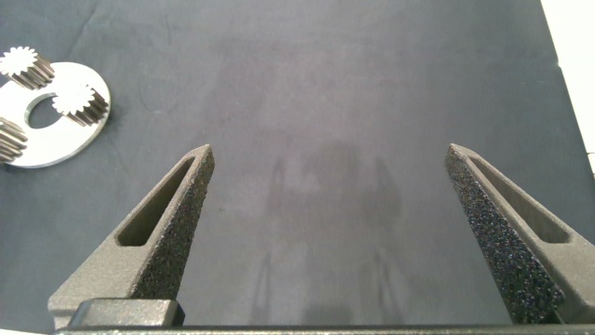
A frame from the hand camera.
**How far does pixel (447, 239) lie from the point of view of this shot, in centimetres? Reply in plain English.**
Roughly 28.7 centimetres.

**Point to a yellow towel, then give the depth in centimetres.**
I don't see the yellow towel anywhere in the frame.

**Is a white disc in the frame?**
yes

**Work out how far pixel (353, 114) is from pixel (371, 221). Answer in centimetres. Reply in plain English.**
Estimated: 12.1 centimetres.

